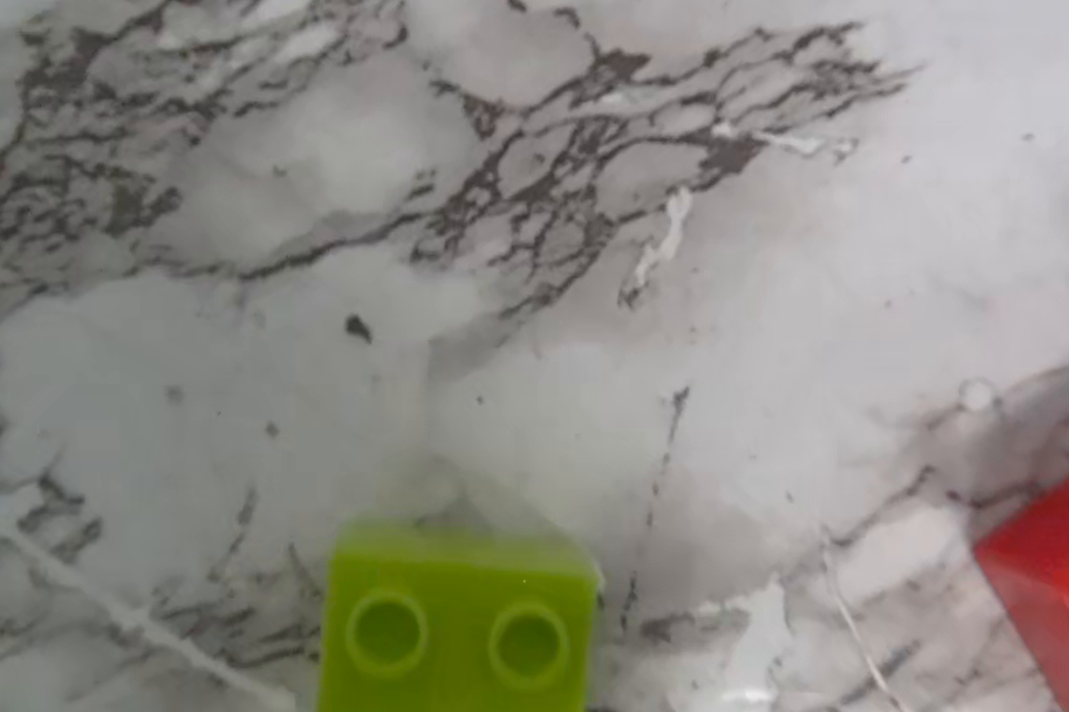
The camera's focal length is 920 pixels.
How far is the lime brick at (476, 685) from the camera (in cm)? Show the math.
Physical size ~ 3.0 cm
Edge pixels: (321, 671), (585, 696)
Size in pixels = sqrt((585 - 321)**2 + (696 - 671)**2) = 265 px
Distance = focal length * physical size / size in pixels = 920 * 3.0 / 265 = 10.4 cm
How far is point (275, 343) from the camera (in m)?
0.11
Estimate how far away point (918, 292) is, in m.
0.12
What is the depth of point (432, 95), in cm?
11.2
